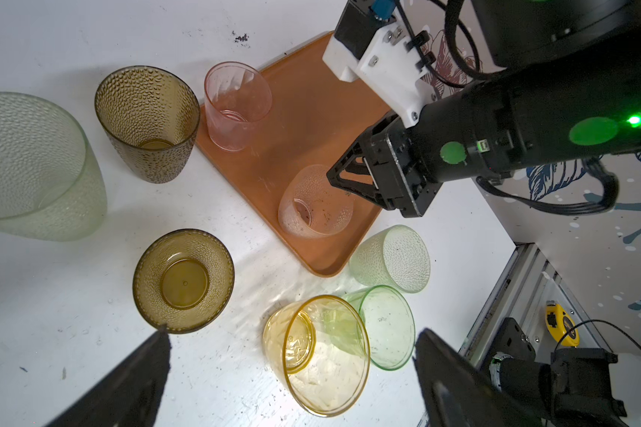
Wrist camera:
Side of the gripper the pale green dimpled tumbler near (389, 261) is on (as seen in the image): right
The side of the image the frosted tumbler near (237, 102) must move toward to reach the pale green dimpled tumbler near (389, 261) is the right.
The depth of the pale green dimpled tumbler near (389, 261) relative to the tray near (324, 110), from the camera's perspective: closer.
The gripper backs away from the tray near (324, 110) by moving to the left.
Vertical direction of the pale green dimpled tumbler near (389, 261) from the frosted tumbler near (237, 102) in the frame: down
